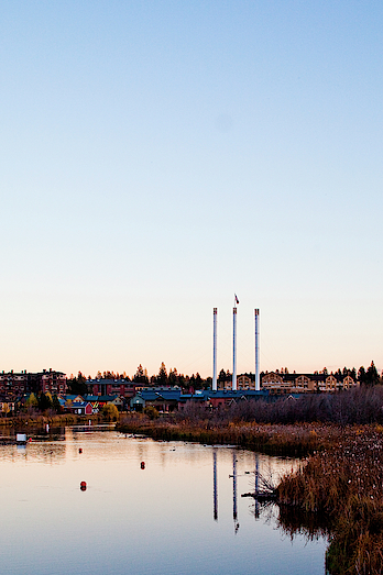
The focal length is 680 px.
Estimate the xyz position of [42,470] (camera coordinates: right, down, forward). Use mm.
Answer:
(-9450, 11614, 42639)

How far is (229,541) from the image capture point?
22590 mm

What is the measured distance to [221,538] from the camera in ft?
76.0

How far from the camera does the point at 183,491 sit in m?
33.8

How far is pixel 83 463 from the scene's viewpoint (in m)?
46.3

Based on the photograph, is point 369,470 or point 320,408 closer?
point 369,470

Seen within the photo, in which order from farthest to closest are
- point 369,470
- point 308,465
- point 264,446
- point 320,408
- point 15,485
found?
point 320,408
point 264,446
point 15,485
point 308,465
point 369,470

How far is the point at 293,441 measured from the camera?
5070 centimetres

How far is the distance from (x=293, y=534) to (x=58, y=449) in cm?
3795

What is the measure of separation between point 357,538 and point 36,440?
55690 millimetres

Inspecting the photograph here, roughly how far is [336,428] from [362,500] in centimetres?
3507

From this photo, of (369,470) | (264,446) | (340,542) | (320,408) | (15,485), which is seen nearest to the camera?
(340,542)

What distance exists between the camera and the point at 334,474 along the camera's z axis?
25679 millimetres

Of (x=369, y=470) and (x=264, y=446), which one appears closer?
(x=369, y=470)

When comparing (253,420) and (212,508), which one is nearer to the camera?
(212,508)

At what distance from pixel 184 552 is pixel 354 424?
39561 mm

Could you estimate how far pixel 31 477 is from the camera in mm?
38975

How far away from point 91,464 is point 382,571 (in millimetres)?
34717

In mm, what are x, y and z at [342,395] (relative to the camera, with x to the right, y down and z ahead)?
(14920, 10708, 67248)

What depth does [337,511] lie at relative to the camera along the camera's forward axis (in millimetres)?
22985

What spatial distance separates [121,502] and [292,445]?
74.4ft

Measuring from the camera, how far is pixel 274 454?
49201 mm

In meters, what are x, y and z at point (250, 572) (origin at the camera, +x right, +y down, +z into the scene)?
(1.65, 8.01, 18.84)
